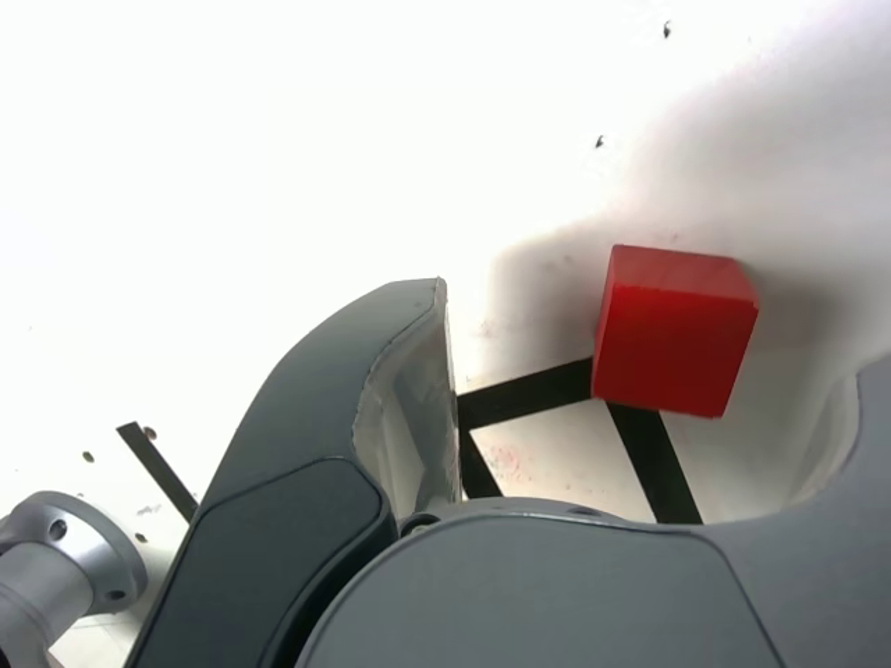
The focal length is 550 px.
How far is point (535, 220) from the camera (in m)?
0.196
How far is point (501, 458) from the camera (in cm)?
24.6
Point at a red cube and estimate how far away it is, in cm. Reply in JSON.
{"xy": [678, 312], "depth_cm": 15.5}
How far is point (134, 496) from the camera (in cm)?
34.2
